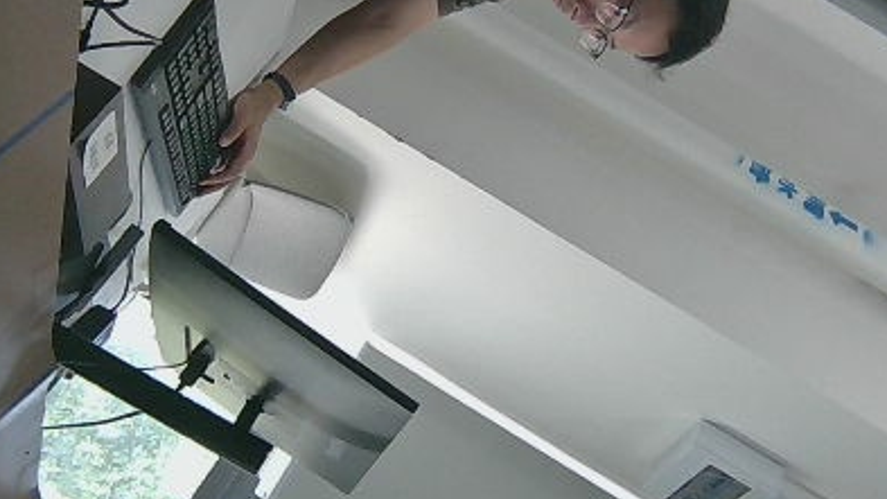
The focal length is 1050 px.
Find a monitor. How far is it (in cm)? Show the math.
Location: (326, 412)
Opposite edges: (149, 285), (381, 450)
Span in the image = sqrt((381 - 149)**2 + (450 - 285)**2) = 285 px
Actual span ~ 31.2 cm
Distance = focal length * actual span / span in the image = 1050 * 31.2 / 285 = 114.9 cm
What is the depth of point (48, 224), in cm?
86.7
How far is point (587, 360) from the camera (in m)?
2.654
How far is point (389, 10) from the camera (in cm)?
165.5
